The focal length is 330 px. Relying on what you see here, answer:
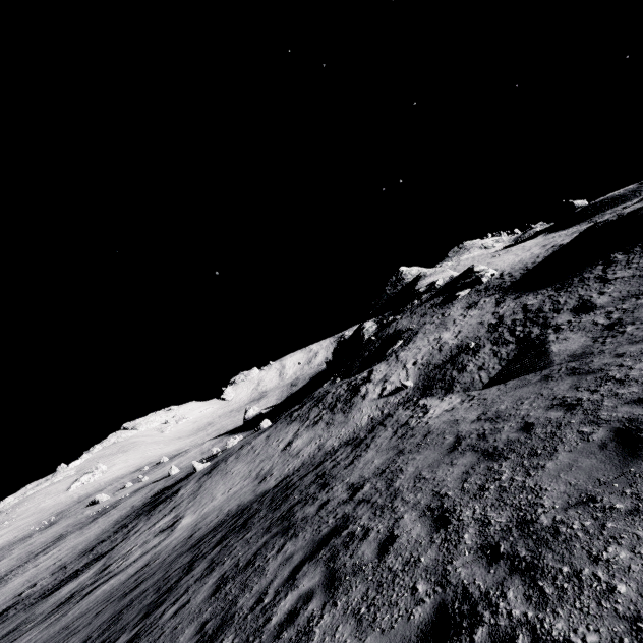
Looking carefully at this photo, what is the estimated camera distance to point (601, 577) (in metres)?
3.16

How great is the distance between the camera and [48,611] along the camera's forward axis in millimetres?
15448

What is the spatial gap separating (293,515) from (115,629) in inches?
215

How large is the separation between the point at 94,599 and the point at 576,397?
18965mm

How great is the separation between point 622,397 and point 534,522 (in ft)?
12.3

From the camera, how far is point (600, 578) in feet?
10.3

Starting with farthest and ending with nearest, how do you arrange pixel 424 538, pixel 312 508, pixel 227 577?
pixel 312 508 > pixel 227 577 > pixel 424 538

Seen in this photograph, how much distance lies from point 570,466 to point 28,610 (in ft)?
85.1

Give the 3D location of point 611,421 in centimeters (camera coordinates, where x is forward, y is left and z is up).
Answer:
(567, -507, -176)

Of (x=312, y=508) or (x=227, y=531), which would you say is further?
(x=227, y=531)

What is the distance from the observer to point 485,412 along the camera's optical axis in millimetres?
9974

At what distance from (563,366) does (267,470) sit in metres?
16.9

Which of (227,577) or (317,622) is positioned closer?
(317,622)

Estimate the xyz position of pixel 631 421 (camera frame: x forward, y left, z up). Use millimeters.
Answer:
(5364, -5114, -1667)

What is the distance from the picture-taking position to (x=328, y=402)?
2783cm

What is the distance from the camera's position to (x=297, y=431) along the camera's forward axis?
2476cm

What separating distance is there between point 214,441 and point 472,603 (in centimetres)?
7745

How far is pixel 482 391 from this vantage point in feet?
46.3

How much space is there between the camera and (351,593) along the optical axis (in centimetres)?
491

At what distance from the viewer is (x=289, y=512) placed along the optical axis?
10422 millimetres

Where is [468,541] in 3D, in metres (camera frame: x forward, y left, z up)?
(4.68, -2.12, -3.19)

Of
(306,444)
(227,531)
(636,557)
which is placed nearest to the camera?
(636,557)

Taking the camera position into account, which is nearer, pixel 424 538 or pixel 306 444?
pixel 424 538
